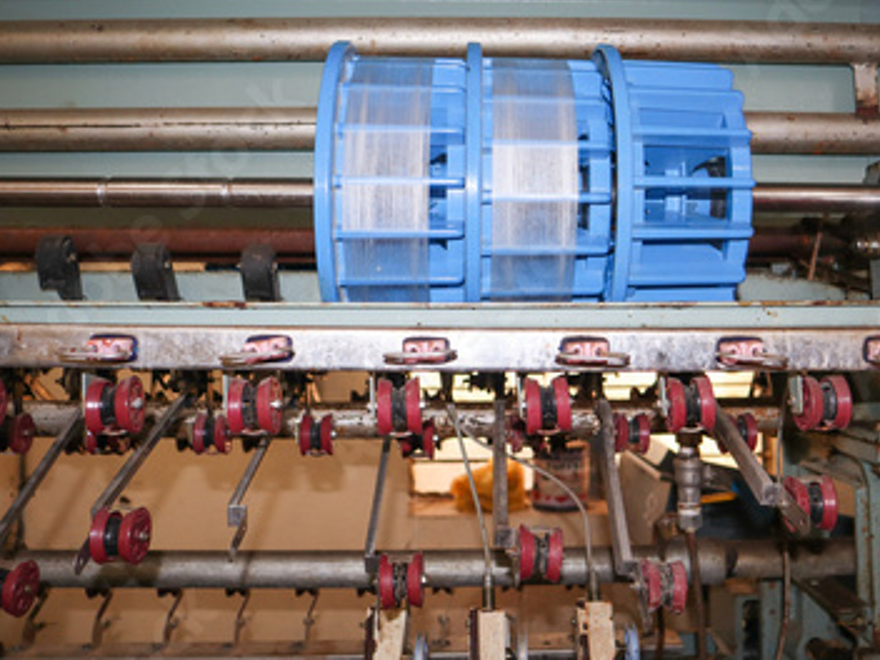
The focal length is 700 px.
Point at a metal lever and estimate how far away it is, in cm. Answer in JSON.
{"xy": [131, 471], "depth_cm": 47.6}
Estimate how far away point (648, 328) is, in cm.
49.5
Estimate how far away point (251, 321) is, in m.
0.50
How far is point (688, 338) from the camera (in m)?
0.50
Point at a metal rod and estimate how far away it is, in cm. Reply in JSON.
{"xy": [28, 488], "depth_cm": 48.0}
